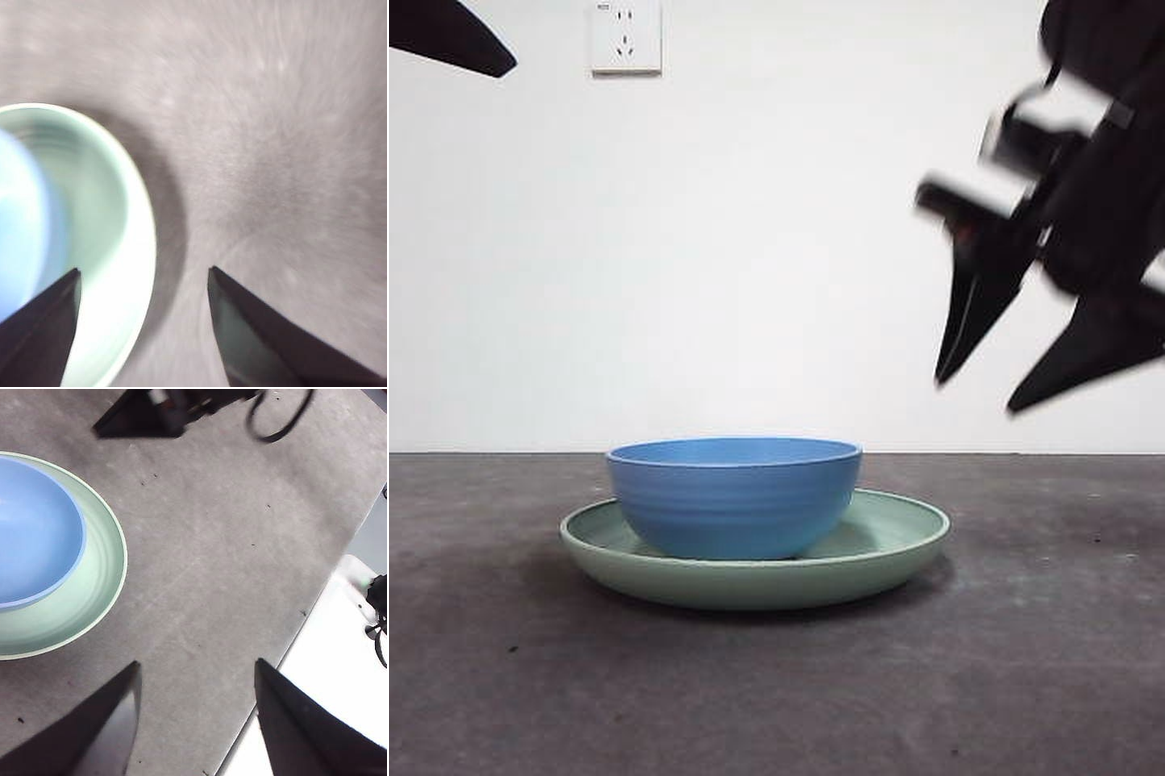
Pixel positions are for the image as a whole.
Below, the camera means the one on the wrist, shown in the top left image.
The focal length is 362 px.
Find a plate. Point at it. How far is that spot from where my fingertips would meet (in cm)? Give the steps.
Where the fingertips would meet: pixel (145, 279), depth ≈ 12.3 cm
Plate: pixel (112, 234), depth ≈ 23.1 cm
Ahead = object depth - fingertip depth = 23.1 - 12.3 = 10.8 cm
Right of the fingertips ≈ -2.0 cm
Down from the fingertips ≈ -0.3 cm
Distance = √(ahead² + right² + down²) = √(10.8² + (-2.0)² + (-0.3)²) = 11.0 cm
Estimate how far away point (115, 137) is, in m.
0.24
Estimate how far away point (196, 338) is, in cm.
20.2
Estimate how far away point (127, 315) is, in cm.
20.0
